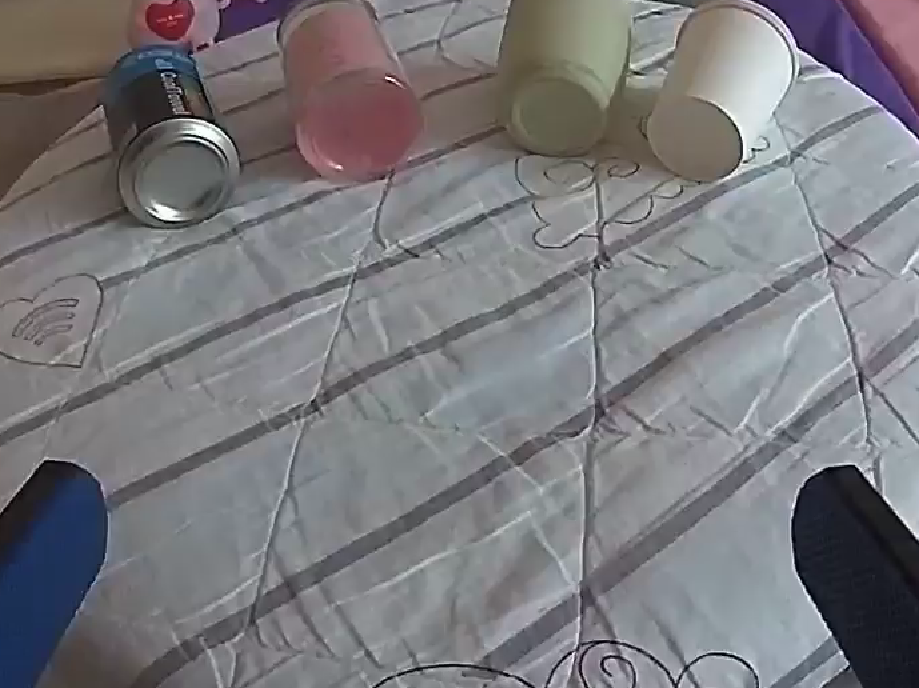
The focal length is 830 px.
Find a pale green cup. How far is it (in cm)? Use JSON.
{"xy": [567, 27], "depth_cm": 44.3}
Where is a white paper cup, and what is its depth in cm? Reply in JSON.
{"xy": [730, 70], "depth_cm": 41.1}
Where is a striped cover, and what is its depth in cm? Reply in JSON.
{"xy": [448, 623], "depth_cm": 24.3}
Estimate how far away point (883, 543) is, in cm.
8.9
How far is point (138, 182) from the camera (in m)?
0.406
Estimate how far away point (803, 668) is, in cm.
22.6
